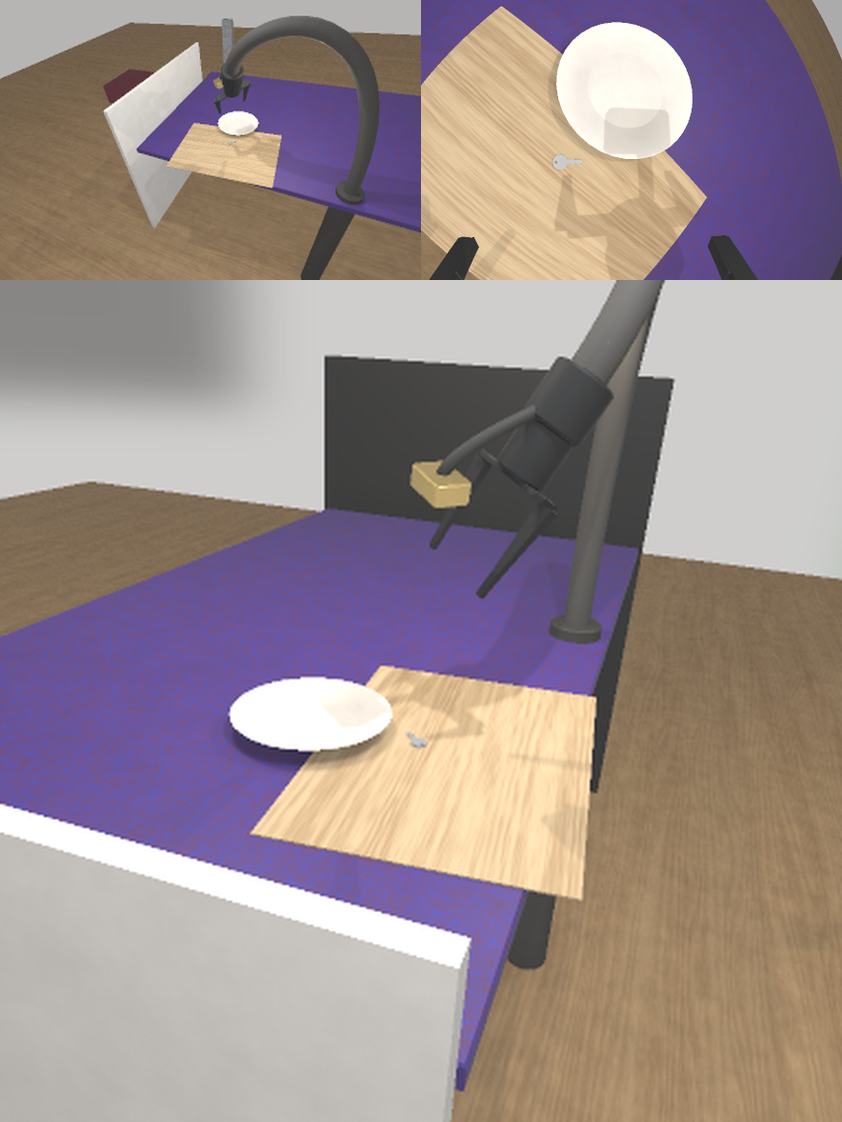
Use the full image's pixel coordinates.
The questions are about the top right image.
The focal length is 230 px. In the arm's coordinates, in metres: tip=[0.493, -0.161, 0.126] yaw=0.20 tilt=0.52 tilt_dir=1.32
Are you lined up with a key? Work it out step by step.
Key: pixel (564, 162)
Going straight down, the gripper lands at: (558, 185)
Offset right in the image ≈ 0.009 m
Offset up in the image ≈ 0.031 m
Image right, in the arm's axes = (cos(yaw), sin(yaw)) = (cos(0.20), sin(0.20)) = (0.980, 0.199)
Image up, in the arm's axes = (-sin(yaw), cos(yaw)) = (-0.199, 0.980)
Move = offset right × image right + offset up × image up = 0.009 × (0.980, 0.199) + 0.031 × (-0.199, 0.980) = (0.003, 0.032) m
Target = tip + move = (0.493, -0.161) + (0.003, 0.032) = (0.496, -0.129) m
Distance to move = √(0.003² + 0.032²) = 0.032 m
Lined up (within 0.02 m)? 0.032 ≥ 0.02, so no
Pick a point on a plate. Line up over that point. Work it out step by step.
Plate: pixel (624, 90)
Going straight down, the gripper lands at: (558, 185)
Offset right in the image ≈ 0.094 m
Offset up in the image ≈ 0.130 m
Image right, in the arm's axes = (cos(yaw), sin(yaw)) = (cos(0.20), sin(0.20)) = (0.980, 0.199)
Image up, in the arm's axes = (-sin(yaw), cos(yaw)) = (-0.199, 0.980)
Move = offset right × image right + offset up × image up = 0.094 × (0.980, 0.199) + 0.130 × (-0.199, 0.980) = (0.066, 0.146) m
Target = tip + move = (0.493, -0.161) + (0.066, 0.146) = (0.559, -0.015) m
Distance to move = √(0.066² + 0.146²) = 0.160 m
Already lined up (within 0.02 m)? 0.160 ≥ 0.02, so no
